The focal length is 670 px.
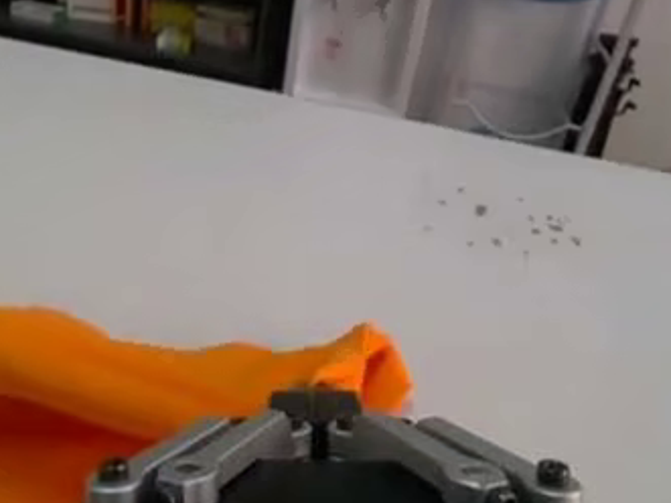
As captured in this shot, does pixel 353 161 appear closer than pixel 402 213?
No

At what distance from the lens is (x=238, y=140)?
0.545 m

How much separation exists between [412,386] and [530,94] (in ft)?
5.595

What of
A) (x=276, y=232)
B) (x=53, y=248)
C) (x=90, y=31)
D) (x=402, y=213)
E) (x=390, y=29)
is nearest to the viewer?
(x=53, y=248)

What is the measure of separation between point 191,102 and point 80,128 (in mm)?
112

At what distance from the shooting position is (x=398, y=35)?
151.7cm

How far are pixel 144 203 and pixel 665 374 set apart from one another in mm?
332

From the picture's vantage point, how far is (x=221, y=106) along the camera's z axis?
1.953 feet

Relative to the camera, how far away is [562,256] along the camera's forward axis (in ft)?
1.571

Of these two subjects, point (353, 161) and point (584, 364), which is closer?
point (584, 364)

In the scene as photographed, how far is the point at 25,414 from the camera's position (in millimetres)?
278

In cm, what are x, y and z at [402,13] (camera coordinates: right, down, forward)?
(14.3, -52.3, 148.5)

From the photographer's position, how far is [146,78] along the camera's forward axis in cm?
62.2

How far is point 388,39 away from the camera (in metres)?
1.524

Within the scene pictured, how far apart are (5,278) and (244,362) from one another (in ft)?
0.482

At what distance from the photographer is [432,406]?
335mm

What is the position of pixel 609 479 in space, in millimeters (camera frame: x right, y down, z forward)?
(124, 104, 317)

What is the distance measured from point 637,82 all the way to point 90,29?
55.32 inches

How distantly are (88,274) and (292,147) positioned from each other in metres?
0.232

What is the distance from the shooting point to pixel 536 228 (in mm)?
510

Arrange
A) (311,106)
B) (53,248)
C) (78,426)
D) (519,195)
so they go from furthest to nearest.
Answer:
1. (311,106)
2. (519,195)
3. (53,248)
4. (78,426)

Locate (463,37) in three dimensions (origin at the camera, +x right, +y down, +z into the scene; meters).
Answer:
(0.335, -0.570, 1.814)

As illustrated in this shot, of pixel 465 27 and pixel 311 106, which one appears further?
pixel 465 27
